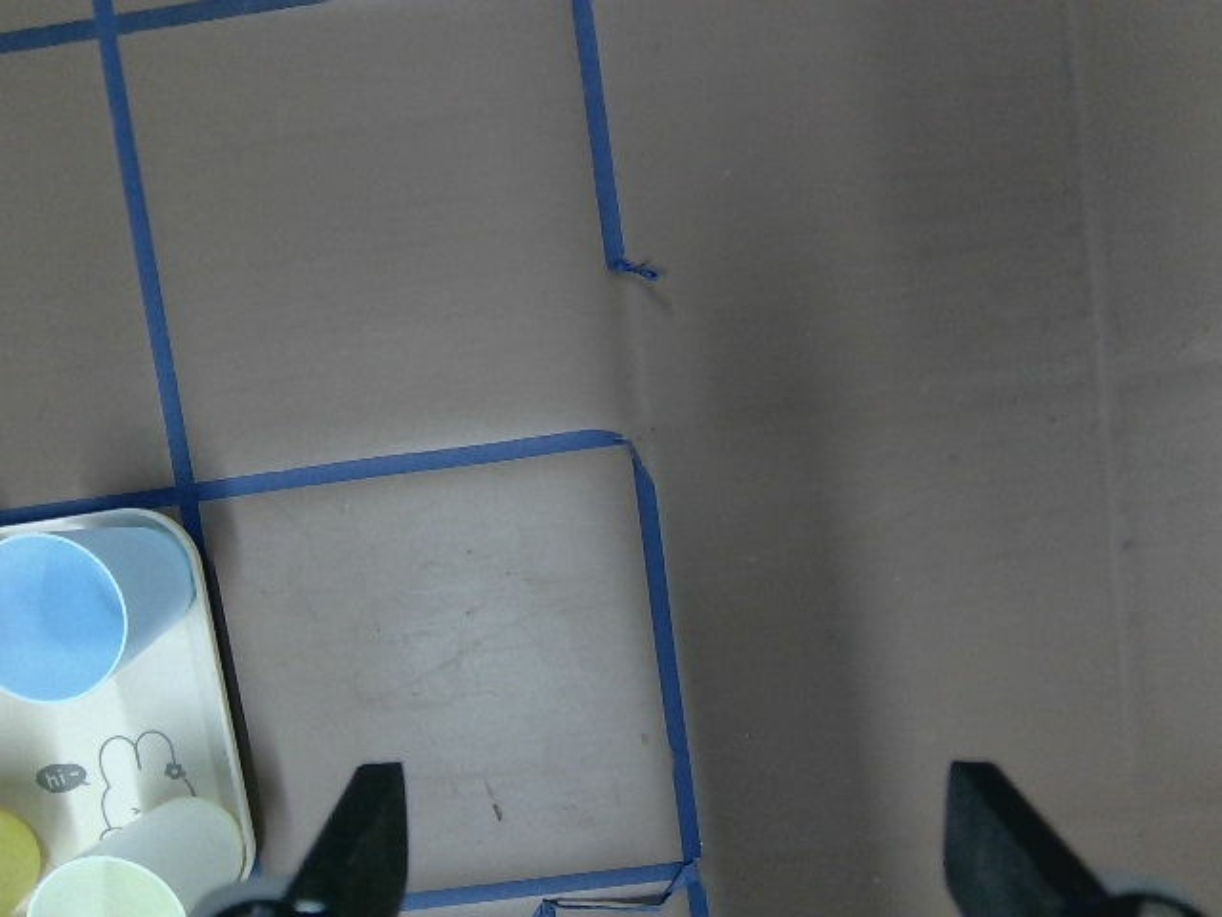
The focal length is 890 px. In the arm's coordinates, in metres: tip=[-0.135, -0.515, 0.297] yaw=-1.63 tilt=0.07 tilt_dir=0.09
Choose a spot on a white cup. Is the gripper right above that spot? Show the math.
White cup: at (155, 868)
Where the gripper would land: (651, 546)
Offset right in the image: about -0.232 m
Offset up in the image: about -0.133 m
Image right, in the arm's axes = (cos(yaw), sin(yaw)) = (cos(-1.63), sin(-1.63)) = (-0.059, -0.998)
Image up, in the arm's axes = (-sin(yaw), cos(yaw)) = (0.998, -0.059)
Move = offset right * image right + offset up * image up = -0.232 * (-0.059, -0.998) + (-0.133) * (0.998, -0.059) = (-0.119, 0.239) m
New position = tip + move = (-0.135, -0.515) + (-0.119, 0.239) = (-0.254, -0.276) m
Length of the move = sqrt((-0.119)^2 + 0.239^2) = 0.267 m
Lined up (within 0.02 m)? 0.267 >= 0.02, so no
